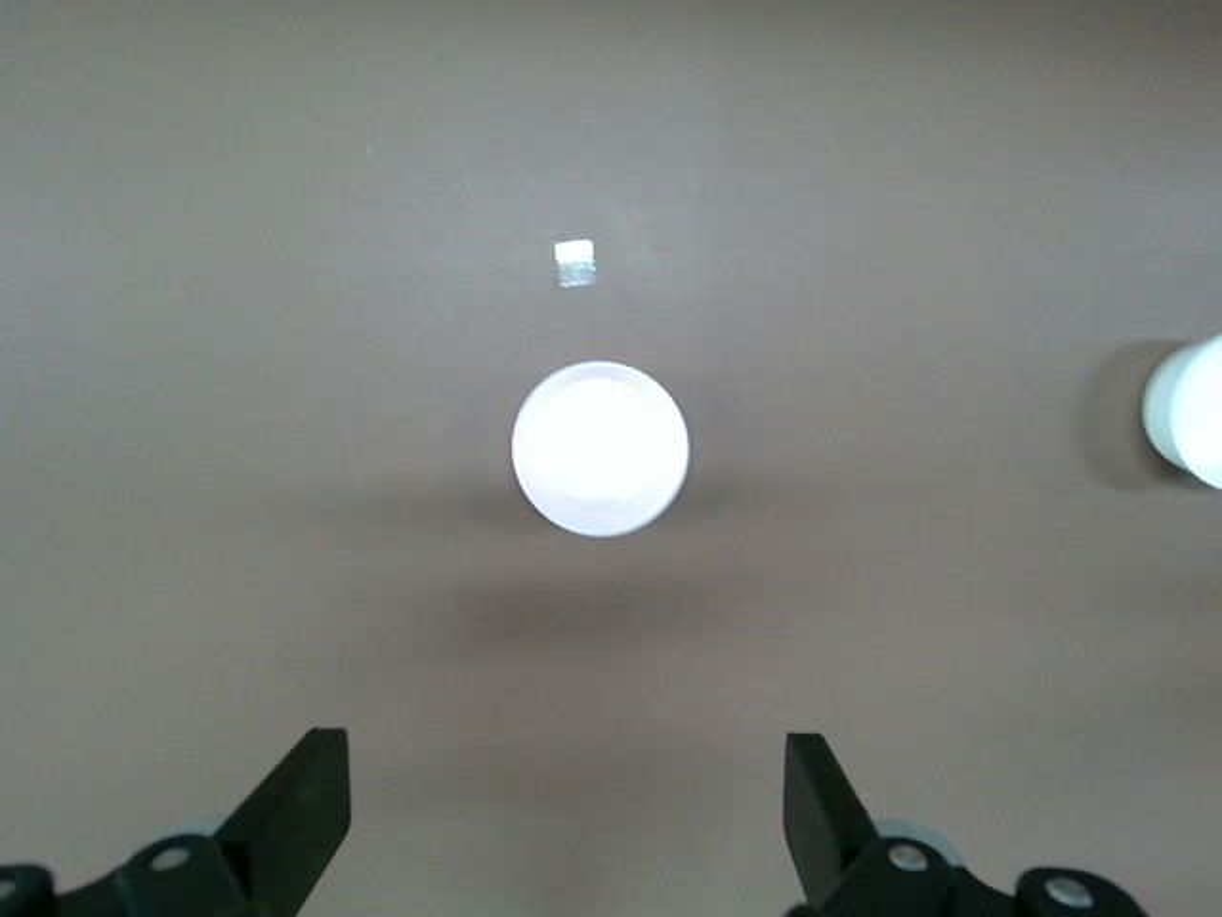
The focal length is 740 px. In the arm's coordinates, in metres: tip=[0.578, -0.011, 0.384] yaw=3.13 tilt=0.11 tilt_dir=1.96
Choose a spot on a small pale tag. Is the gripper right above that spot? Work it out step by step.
Small pale tag: pixel (573, 262)
Where the gripper would land: (580, 453)
Offset right in the picture ≈ -0.002 m
Offset up in the picture ≈ 0.137 m
Picture right, in the arm's axes = (cos(yaw), sin(yaw)) = (cos(3.13), sin(3.13)) = (-1.000, 0.012)
Picture up, in the arm's axes = (-sin(yaw), cos(yaw)) = (-0.012, -1.000)
Move = offset right × picture right + offset up × picture up = -0.002 × (-1.000, 0.012) + 0.137 × (-0.012, -1.000) = (0.000, -0.137) m
Goal = tip + move = (0.578, -0.011) + (0.000, -0.137) = (0.578, -0.148) m
Length of the move = √(0.000² + (-0.137)²) = 0.137 m
Lined up (within 0.02 m)? 0.137 ≥ 0.02, so no
